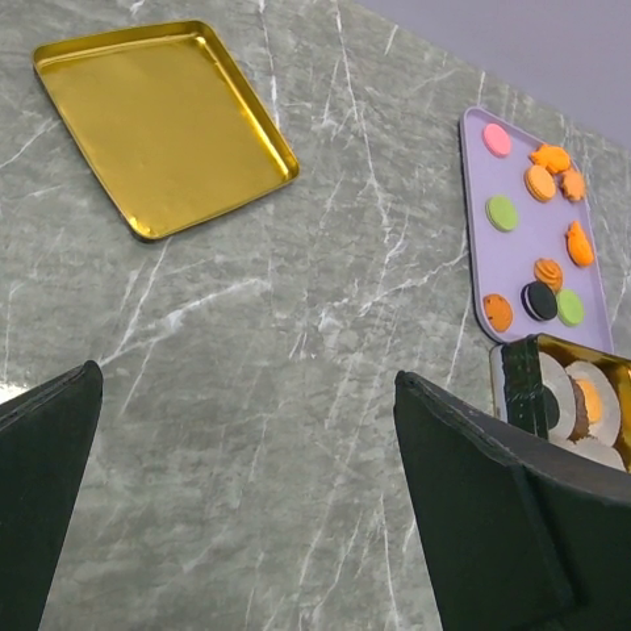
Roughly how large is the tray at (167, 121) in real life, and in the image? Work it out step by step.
Real span ≈ 18.2 cm
Opposite edges: (115, 32), (223, 213)
Span in pixels = √((223 - 115)² + (213 - 32)²) = 211 px
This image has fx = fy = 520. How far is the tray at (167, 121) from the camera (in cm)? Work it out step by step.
Depth = focal length × real span / span in pixels = 520 × 18.2 / 211 = 44.9 cm
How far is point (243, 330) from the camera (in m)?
0.410
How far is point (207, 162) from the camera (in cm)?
44.0
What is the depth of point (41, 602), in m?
0.113
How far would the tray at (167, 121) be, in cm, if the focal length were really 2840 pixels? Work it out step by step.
Depth = focal length × real span / span in pixels = 2840 × 18.2 / 211 = 245.0 cm
